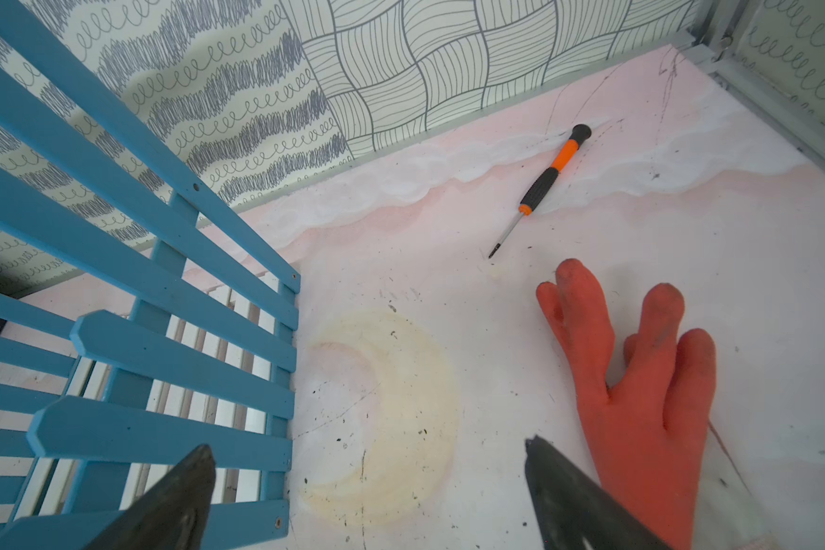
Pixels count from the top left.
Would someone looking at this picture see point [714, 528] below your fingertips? Yes.
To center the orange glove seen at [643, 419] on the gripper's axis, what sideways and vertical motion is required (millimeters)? Shift 145 mm right and 48 mm down.
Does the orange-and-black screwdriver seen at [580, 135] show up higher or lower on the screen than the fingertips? The orange-and-black screwdriver seen at [580, 135] is higher in the picture.
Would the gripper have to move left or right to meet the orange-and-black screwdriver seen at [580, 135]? It's right for the orange-and-black screwdriver seen at [580, 135].
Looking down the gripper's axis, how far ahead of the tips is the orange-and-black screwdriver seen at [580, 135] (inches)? 9.6 in more.
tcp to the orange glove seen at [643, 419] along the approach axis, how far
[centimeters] Still 5.7 cm.
